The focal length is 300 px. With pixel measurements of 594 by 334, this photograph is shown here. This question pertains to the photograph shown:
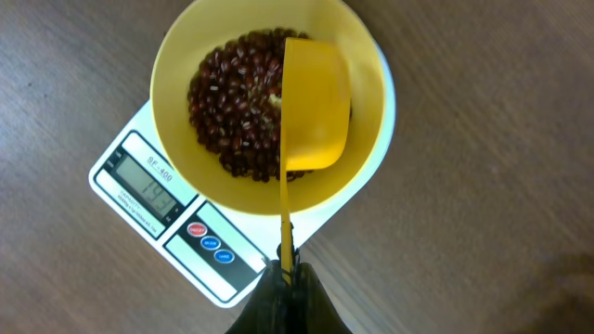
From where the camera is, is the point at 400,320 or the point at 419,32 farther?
the point at 400,320

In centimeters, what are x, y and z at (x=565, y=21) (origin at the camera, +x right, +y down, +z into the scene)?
(20.4, -10.9, 22.5)

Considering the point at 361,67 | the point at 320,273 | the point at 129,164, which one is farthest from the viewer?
the point at 320,273

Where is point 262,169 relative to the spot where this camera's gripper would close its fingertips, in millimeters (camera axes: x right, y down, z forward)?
(-20, -33, 97)

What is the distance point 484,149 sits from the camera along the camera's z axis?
0.773 feet

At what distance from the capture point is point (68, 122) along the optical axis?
0.787 feet

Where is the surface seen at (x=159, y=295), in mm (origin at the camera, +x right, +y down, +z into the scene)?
(-115, 109, 253)

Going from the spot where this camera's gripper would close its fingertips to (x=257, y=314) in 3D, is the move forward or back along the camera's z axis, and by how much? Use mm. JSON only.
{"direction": "back", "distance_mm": 34}

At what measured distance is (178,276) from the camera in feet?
0.824

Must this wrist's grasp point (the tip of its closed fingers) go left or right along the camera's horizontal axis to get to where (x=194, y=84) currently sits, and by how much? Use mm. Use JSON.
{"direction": "left", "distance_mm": 58}

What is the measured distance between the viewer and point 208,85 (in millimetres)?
179

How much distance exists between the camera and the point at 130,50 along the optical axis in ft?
0.766

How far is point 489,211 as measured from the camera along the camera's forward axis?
24.1 centimetres

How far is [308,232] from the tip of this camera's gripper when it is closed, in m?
0.130

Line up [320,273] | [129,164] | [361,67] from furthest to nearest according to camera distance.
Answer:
[320,273], [129,164], [361,67]

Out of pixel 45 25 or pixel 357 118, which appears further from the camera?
pixel 45 25

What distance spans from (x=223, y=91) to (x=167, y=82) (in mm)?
32

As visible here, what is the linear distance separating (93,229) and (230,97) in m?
0.172

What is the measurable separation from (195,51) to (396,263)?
0.705ft

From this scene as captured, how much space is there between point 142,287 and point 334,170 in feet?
0.646

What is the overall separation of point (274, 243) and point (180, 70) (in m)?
0.133

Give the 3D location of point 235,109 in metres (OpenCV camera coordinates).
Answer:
(-0.036, -0.036, 0.186)

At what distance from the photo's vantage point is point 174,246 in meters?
0.232

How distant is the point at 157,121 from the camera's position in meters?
0.160

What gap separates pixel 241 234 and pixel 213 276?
4.3 cm

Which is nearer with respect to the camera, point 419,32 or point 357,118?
point 357,118

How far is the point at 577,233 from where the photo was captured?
0.791 feet
